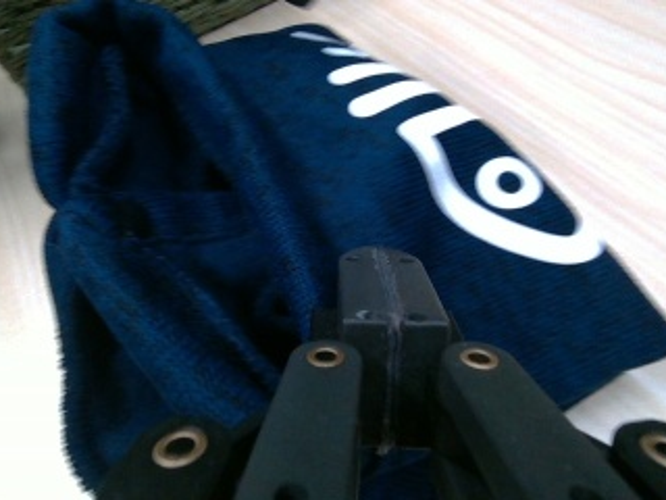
What's the depth to the spot at <363, 330>? Tell me briefly.

About 0.077 m from the camera.

Depth check: is the spot at <463, 251> in front of the spot at <240, 334> from the camera's point of view? Yes or no?

No.

From where this photo was taken, how far away is the spot at <598, 121>? Tell me briefly.

I'd say 0.226 m.

checking depth order, the spot at <244, 236> or the spot at <625, 348> nearer the camera? Tell me briefly.

The spot at <625, 348>, it seems.

